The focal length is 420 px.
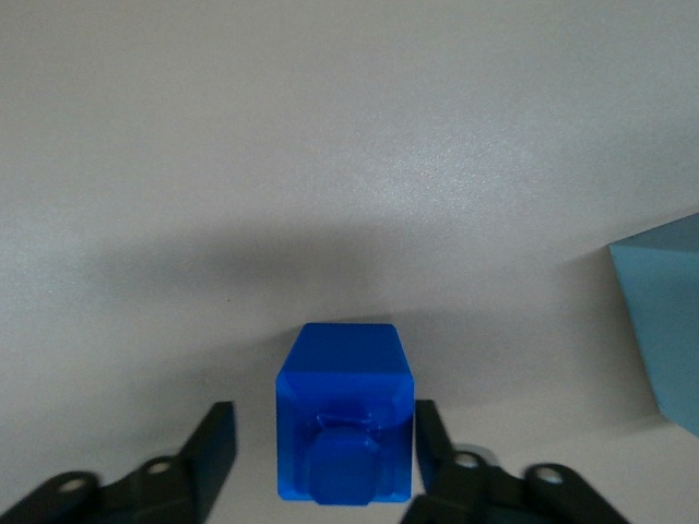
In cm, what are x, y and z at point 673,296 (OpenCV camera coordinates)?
(12.6, 1.3, 16.4)

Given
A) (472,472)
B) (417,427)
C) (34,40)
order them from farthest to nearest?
(34,40) → (417,427) → (472,472)

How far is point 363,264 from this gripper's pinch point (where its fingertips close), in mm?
72

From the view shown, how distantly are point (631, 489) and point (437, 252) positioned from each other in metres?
0.157

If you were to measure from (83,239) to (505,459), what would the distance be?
235 millimetres

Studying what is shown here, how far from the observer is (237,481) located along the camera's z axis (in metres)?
0.212

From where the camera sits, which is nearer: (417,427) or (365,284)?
(417,427)

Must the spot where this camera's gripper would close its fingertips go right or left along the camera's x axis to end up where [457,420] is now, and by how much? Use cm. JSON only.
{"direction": "right", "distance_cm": 6.1}

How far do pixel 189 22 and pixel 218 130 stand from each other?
51mm

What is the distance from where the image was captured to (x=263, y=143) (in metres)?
0.198

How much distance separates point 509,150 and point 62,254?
0.220m

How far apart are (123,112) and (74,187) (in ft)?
0.141

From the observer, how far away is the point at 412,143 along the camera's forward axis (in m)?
0.197

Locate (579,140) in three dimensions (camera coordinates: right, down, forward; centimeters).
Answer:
(10.6, -5.8, 19.6)

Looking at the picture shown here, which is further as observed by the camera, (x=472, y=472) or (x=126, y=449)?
(x=126, y=449)

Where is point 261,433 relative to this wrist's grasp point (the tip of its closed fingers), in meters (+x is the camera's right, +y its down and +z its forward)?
(-0.037, 0.033, 0.055)

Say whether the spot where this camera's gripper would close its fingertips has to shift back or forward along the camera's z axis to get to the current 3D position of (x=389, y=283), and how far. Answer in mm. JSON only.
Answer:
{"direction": "forward", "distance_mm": 48}

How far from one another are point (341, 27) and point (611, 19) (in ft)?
0.406

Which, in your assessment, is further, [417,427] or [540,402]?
[540,402]

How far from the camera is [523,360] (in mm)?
206

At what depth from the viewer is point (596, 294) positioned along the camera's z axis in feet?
0.663

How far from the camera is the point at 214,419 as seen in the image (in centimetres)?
13.1

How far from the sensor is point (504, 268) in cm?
20.2

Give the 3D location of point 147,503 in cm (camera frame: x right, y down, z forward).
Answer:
(-4.3, 5.1, 8.7)

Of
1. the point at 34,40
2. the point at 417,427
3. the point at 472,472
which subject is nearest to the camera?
the point at 472,472

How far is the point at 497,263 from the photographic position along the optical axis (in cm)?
20.2

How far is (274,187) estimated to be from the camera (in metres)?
0.200
